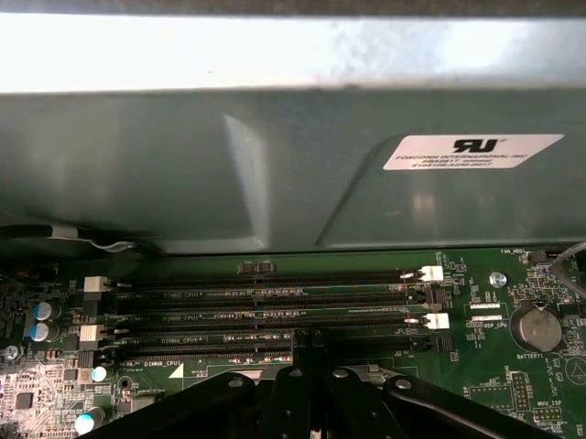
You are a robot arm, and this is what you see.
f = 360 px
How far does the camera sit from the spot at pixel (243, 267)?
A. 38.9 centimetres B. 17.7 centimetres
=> B
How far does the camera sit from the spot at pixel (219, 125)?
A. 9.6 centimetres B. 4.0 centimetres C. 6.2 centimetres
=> C
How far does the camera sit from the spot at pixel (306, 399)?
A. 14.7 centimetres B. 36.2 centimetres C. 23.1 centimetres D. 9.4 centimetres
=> D
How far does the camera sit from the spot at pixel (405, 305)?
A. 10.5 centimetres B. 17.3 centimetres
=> B
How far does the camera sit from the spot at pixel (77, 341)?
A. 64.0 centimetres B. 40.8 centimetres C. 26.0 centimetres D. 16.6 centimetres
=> D
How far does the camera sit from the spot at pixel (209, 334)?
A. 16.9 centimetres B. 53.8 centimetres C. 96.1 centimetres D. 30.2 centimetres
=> A
